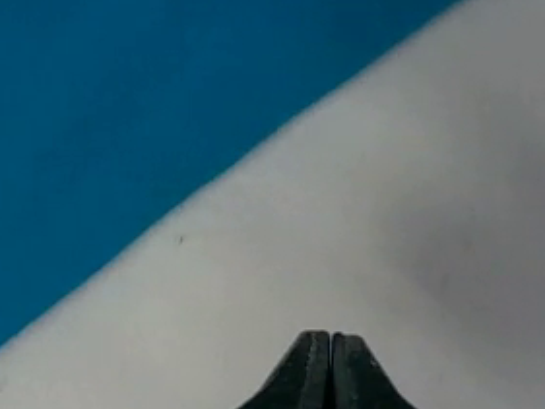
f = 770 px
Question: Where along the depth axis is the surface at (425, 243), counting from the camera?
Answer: 18.3 cm

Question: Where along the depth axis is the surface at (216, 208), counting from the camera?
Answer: 18.3 cm

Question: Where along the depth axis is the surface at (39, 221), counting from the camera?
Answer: 18.4 cm

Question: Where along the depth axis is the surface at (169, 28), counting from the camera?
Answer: 16.4 cm

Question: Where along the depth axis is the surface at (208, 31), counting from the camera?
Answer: 16.4 cm

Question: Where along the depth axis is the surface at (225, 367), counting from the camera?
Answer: 20.2 cm

